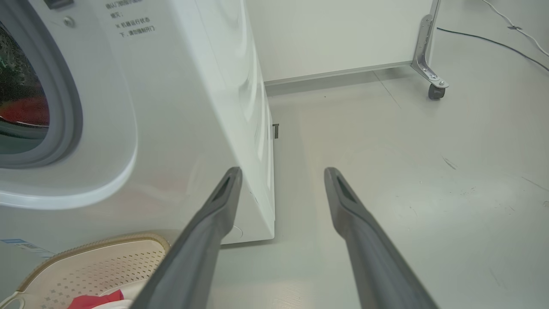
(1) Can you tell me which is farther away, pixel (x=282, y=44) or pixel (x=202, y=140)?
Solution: pixel (x=282, y=44)
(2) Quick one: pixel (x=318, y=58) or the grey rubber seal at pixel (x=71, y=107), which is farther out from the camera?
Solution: pixel (x=318, y=58)
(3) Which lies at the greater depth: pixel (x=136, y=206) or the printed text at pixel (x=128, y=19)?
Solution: pixel (x=136, y=206)
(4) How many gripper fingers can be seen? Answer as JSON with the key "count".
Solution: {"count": 2}
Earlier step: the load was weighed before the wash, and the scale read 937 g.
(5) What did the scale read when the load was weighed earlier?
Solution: The scale read 937 g.
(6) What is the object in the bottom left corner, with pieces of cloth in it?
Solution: A laundry basket
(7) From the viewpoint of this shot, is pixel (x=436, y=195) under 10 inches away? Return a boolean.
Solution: false
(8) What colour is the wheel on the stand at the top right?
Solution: Black
